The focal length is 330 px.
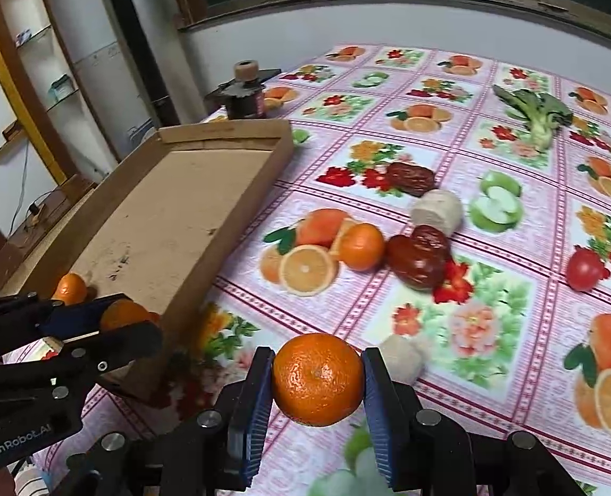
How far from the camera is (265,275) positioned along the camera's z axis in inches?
9.76

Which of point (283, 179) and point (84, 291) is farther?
point (283, 179)

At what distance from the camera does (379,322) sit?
20.2 cm

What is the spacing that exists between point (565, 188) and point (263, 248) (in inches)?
11.90

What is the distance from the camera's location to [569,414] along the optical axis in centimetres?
12.8

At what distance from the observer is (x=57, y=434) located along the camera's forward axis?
0.079m

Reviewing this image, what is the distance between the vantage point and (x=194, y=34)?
5.635 feet

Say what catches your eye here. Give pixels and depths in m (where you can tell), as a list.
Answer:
- tall cylinder (132, 8)
- tray (273, 161): 0.307 m

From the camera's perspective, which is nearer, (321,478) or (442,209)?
(321,478)

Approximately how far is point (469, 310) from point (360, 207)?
13.0 centimetres

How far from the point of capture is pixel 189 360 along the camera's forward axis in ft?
0.680

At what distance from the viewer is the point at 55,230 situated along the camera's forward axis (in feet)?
4.531

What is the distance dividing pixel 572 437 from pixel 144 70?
2138 millimetres

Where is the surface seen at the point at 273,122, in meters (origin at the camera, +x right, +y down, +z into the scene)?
(-0.036, -0.139, 0.344)

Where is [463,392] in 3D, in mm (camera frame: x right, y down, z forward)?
(91, 82, 158)

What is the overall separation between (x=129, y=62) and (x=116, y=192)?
5.838 ft

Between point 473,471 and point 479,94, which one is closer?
point 473,471

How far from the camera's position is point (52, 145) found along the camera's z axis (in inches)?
58.32
